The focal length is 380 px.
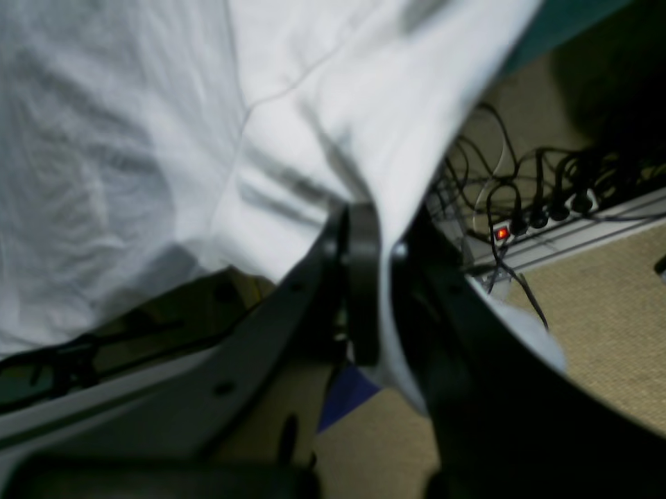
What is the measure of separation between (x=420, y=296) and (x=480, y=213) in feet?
2.32

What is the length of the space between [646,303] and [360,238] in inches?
29.20

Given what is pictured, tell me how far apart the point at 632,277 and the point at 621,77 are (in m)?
0.34

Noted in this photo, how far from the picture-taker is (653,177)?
54.8cm

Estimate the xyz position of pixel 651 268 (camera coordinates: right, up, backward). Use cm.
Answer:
(54.4, -3.3, -58.9)

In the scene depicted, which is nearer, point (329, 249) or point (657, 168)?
point (329, 249)

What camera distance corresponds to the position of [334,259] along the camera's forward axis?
0.305 feet

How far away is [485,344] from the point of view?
0.06 meters

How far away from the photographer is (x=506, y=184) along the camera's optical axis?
2.311ft

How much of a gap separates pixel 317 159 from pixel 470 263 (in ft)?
2.07

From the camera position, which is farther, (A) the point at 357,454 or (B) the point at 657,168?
(A) the point at 357,454

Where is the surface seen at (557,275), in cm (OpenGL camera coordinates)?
(42.7, -5.0, -68.0)

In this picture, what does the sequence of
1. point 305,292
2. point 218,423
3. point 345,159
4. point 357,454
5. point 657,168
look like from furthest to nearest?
point 357,454, point 657,168, point 345,159, point 305,292, point 218,423

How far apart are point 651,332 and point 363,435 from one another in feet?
2.28

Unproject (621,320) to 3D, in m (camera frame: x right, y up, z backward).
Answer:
(0.513, -0.127, -0.621)

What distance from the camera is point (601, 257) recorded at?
63.3 centimetres

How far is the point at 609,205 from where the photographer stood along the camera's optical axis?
0.58 m

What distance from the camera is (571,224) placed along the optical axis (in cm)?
61.6

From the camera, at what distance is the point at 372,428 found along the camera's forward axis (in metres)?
0.96

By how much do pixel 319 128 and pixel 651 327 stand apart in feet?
2.44

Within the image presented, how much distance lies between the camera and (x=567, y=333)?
0.68 meters

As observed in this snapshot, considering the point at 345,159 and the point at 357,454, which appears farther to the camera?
the point at 357,454

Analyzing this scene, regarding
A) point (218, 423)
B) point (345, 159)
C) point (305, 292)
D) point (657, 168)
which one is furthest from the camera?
point (657, 168)
